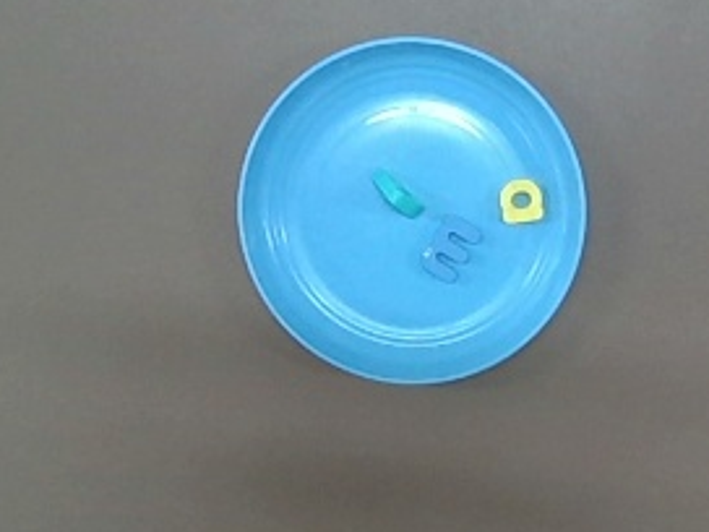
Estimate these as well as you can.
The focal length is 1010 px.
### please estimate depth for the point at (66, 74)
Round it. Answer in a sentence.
The camera is separated from the point at (66, 74) by 0.61 meters.

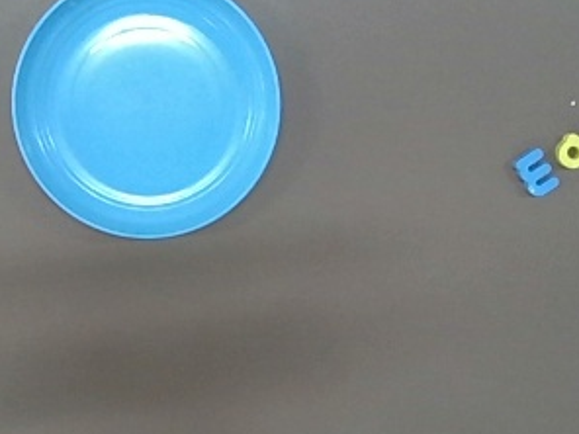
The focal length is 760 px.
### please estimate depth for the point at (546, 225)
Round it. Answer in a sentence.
The camera is separated from the point at (546, 225) by 0.65 meters.

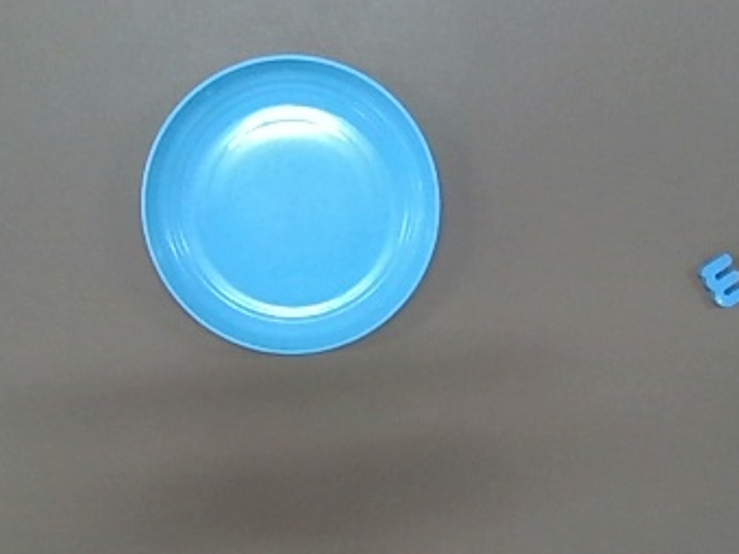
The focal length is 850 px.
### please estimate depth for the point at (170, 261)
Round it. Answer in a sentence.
The camera is separated from the point at (170, 261) by 0.56 meters.

